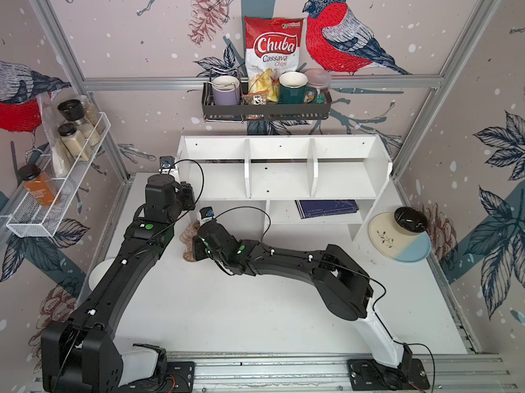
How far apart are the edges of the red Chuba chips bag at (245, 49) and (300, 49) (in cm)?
16.8
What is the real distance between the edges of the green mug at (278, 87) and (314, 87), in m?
0.107
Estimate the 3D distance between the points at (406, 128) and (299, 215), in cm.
61.9
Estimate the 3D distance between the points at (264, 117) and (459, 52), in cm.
62.2
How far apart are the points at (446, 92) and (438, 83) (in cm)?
4.4
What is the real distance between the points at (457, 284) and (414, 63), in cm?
73.9
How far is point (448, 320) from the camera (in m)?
0.846
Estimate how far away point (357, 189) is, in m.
0.845
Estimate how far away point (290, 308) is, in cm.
86.6
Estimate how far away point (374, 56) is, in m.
0.923
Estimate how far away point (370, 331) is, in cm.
58.6
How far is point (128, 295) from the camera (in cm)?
48.6
